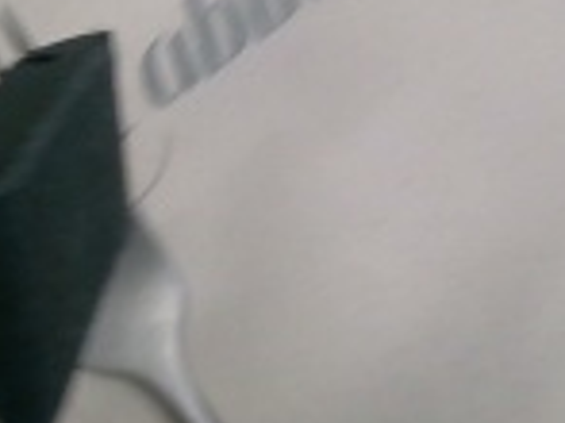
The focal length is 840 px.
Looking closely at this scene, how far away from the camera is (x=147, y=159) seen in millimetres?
154

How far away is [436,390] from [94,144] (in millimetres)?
87

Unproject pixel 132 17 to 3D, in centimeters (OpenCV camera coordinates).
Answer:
(-2.8, -3.7, 15.9)

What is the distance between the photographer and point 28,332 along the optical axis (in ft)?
0.271

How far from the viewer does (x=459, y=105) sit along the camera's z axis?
171 mm

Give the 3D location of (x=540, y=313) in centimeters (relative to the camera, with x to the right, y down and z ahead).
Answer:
(5.1, 2.0, 16.5)

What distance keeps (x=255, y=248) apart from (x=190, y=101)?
0.100 feet

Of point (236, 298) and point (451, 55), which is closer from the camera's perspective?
point (236, 298)

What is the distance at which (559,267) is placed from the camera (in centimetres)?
16.8

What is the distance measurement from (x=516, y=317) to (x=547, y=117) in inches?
1.71

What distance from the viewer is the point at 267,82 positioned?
16.2cm

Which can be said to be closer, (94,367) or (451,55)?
(94,367)

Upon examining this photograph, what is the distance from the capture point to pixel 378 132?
0.542 ft

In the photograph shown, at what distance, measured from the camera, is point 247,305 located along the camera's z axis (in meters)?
0.153

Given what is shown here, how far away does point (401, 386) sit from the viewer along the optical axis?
15.5cm

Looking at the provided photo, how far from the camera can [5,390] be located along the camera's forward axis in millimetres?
84

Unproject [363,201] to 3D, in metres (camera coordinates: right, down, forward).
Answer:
(0.016, -0.002, 0.161)

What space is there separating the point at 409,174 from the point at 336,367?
4.0 cm

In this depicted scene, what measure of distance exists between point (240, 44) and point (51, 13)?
3.6cm

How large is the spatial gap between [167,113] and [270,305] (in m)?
0.041
